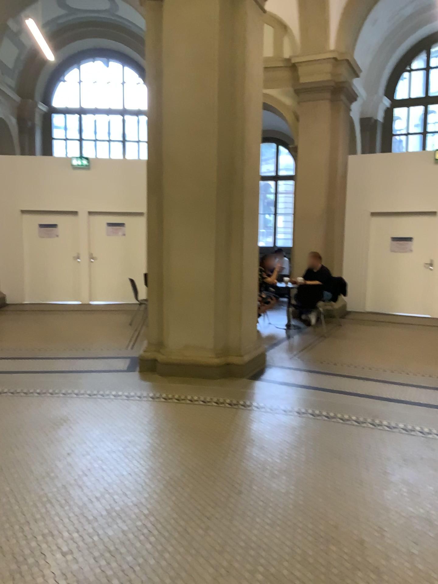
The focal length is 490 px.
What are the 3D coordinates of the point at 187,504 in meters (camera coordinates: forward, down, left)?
(2.76, 1.21, 0.19)

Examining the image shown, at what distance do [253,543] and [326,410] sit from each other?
2.00 meters

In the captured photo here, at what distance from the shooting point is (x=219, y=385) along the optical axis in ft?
16.2

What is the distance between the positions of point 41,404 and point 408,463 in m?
3.03

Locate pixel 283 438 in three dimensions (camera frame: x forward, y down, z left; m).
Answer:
(3.68, 1.11, -0.47)

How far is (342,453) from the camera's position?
3426mm

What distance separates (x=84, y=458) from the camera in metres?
3.30

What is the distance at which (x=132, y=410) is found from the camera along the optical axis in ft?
13.7

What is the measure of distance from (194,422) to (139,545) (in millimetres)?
1581

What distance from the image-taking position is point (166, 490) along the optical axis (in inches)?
114

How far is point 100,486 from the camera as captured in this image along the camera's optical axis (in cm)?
294

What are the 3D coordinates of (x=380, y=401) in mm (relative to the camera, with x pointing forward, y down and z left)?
(4523, 1029, -1490)

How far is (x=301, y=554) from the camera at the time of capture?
234cm

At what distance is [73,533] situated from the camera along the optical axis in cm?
247

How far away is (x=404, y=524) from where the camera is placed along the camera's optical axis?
102 inches
